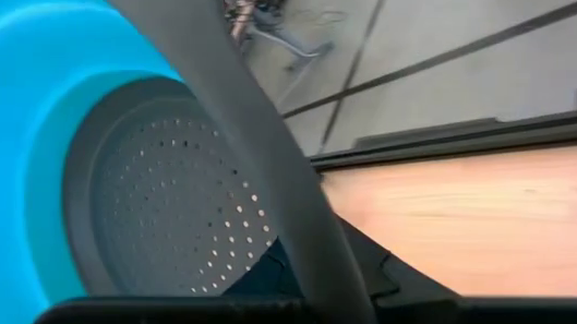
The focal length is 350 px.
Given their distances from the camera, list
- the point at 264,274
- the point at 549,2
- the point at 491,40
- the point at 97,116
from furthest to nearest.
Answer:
the point at 491,40, the point at 549,2, the point at 97,116, the point at 264,274

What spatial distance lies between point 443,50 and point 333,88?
91.2cm

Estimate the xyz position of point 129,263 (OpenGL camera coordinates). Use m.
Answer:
(-0.077, -0.049, -0.167)

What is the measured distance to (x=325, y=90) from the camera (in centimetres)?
272.1

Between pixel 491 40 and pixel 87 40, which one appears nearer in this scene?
pixel 87 40

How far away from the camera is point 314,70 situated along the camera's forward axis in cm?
307.6

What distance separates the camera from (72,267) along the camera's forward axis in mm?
172

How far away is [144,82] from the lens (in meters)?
0.144

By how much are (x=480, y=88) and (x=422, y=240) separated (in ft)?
4.705

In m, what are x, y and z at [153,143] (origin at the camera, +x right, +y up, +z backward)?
(-0.059, 0.008, -0.152)

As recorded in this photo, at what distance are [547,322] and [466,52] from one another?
6.385ft

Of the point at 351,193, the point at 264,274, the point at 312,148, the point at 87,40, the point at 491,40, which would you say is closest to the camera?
the point at 264,274

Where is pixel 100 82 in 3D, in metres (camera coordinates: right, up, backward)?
(-0.080, 0.034, -0.146)

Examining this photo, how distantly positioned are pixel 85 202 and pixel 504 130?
33.0 centimetres

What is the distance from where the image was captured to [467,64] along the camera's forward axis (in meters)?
1.665

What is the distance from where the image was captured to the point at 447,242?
31.8 cm

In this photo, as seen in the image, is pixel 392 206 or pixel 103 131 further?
pixel 392 206

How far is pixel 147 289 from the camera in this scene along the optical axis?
0.536ft

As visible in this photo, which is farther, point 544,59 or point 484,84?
point 484,84

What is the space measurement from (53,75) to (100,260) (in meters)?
0.090

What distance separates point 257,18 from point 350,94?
1.110 m

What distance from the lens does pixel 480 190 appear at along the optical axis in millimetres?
319

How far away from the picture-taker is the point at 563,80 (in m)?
1.258
